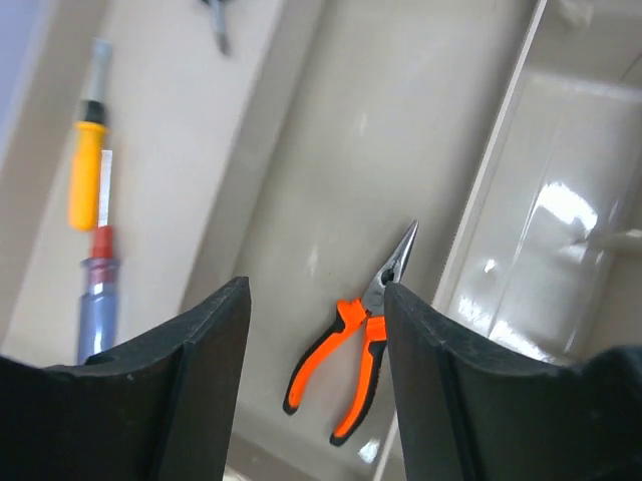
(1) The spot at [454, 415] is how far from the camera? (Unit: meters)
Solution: Approximately 0.072 meters.
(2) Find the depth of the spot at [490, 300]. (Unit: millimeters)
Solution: Approximately 368 millimeters.
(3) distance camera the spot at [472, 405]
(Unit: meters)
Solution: Approximately 0.063 meters.
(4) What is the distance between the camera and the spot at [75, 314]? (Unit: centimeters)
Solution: Approximately 27.3 centimeters.
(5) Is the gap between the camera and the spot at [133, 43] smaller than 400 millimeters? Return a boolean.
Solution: True
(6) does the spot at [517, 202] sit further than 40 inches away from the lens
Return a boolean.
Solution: False
